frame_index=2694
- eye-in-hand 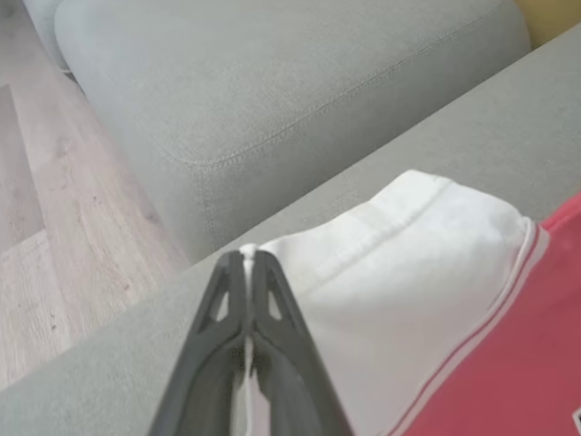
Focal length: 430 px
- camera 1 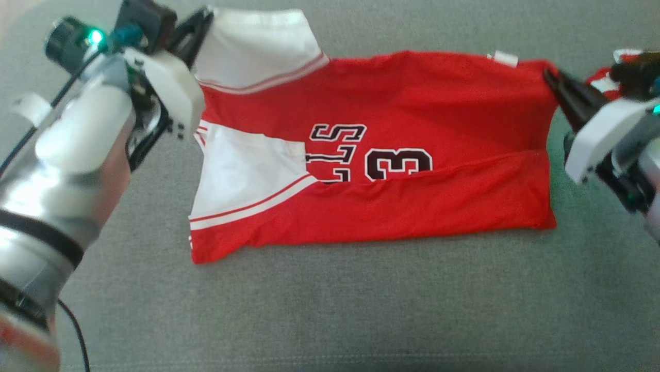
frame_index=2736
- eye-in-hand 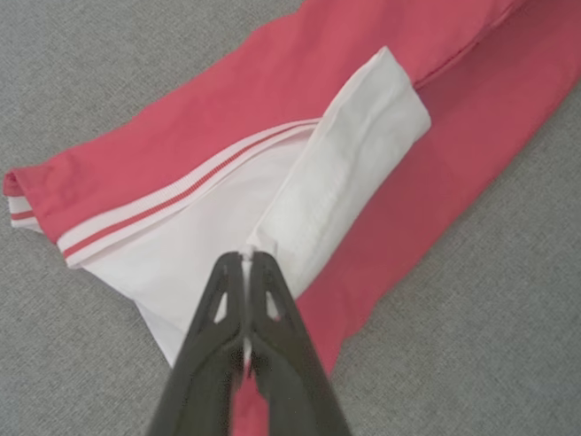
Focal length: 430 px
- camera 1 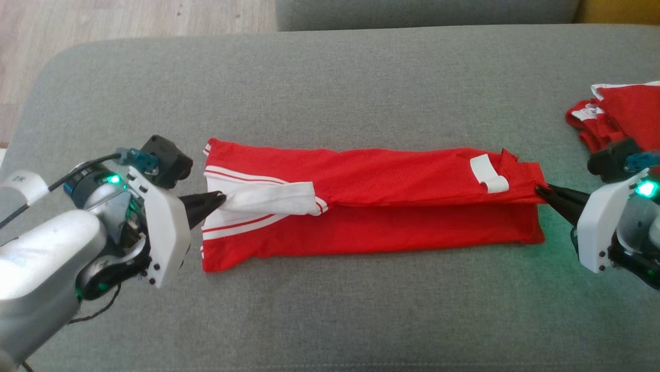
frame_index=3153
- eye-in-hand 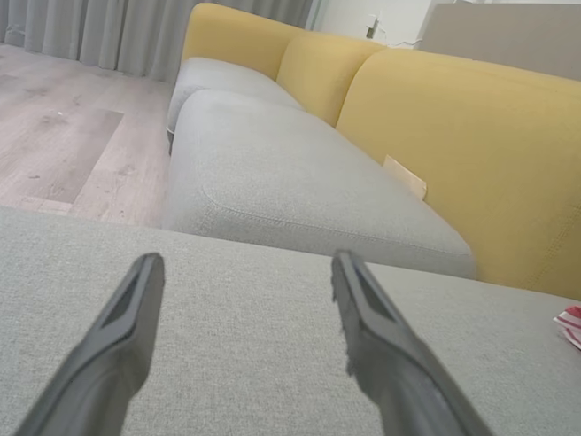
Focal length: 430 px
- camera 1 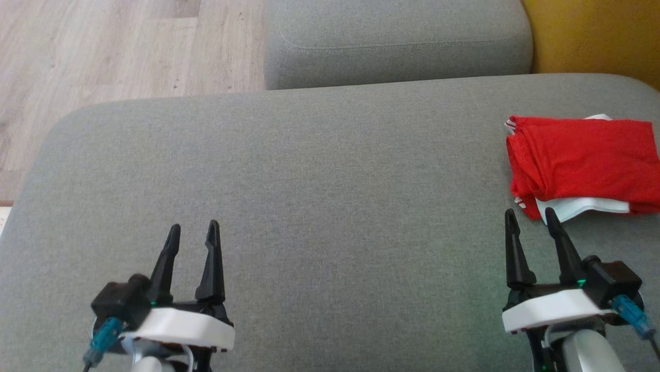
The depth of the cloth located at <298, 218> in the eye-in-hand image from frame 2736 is 0.13m.
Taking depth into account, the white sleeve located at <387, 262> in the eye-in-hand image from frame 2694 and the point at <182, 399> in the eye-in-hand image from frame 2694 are 0.10m apart.
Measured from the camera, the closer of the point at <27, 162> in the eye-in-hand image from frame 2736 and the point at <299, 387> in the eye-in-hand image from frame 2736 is the point at <299, 387> in the eye-in-hand image from frame 2736.
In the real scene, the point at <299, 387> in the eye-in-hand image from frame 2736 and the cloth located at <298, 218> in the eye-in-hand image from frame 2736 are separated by 0.06m, point to point.
